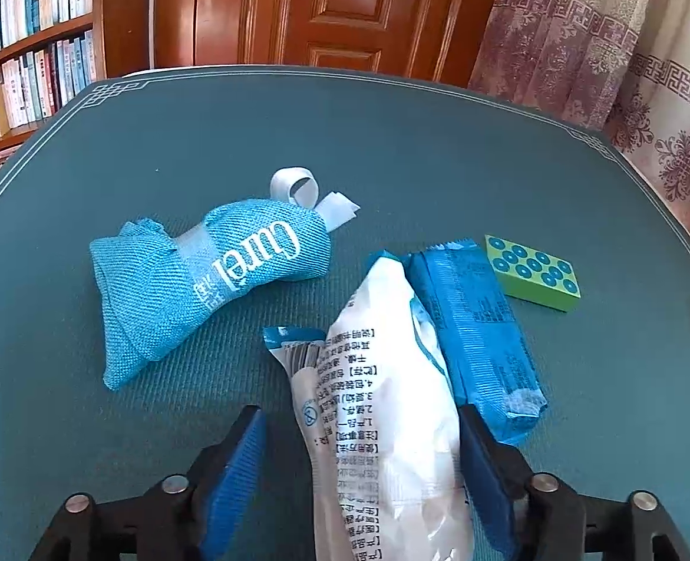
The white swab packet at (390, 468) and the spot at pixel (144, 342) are 9.0 cm apart.
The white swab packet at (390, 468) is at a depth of 7.7 cm.
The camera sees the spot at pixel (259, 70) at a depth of 37.6 cm.
